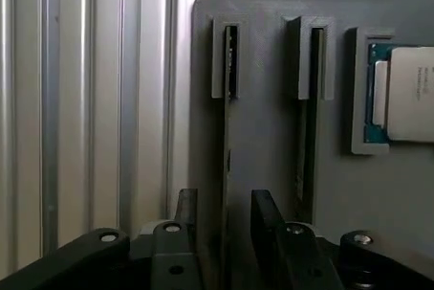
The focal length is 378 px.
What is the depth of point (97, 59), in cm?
18.8
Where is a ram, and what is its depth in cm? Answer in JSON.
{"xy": [227, 147], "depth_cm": 16.6}
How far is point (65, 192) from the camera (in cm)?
19.2
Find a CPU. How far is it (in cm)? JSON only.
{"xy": [424, 95], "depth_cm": 16.6}
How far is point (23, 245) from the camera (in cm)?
19.3
